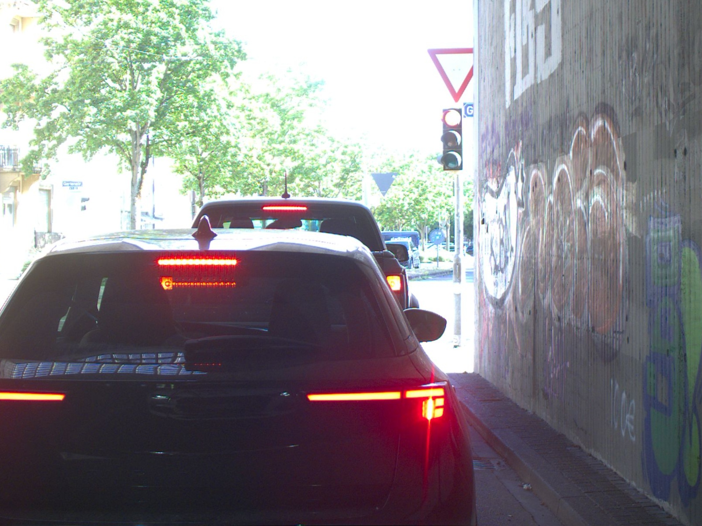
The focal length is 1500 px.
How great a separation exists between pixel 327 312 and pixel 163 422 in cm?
72

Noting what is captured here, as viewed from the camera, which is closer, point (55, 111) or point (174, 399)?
point (174, 399)

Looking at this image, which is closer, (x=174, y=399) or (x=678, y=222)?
(x=174, y=399)

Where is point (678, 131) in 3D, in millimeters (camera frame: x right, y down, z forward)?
(1669, -667, 7668)

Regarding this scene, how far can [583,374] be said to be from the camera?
1040 cm

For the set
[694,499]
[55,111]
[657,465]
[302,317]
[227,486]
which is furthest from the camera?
[55,111]

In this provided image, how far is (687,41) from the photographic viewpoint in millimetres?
7470

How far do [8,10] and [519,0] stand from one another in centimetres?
5086

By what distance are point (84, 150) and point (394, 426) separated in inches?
2262

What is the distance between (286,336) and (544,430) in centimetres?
685

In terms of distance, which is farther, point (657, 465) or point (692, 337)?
point (657, 465)

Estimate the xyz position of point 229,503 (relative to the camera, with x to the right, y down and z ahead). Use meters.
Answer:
(-0.34, 0.67, 4.22)

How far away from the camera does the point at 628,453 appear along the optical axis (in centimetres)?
895

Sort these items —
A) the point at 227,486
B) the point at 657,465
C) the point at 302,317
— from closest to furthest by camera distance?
the point at 227,486 → the point at 302,317 → the point at 657,465

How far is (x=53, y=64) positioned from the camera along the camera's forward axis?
2605 inches

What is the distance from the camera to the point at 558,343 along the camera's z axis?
11.4 meters

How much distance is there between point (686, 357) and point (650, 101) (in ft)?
5.40

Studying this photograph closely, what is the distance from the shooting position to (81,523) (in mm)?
4251

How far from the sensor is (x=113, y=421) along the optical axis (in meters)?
4.24

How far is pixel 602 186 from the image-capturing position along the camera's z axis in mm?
9716

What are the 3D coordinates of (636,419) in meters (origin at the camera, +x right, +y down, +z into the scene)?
(1.64, 0.89, 8.67)

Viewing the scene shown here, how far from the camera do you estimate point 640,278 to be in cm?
862

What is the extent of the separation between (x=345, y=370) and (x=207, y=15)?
171 ft
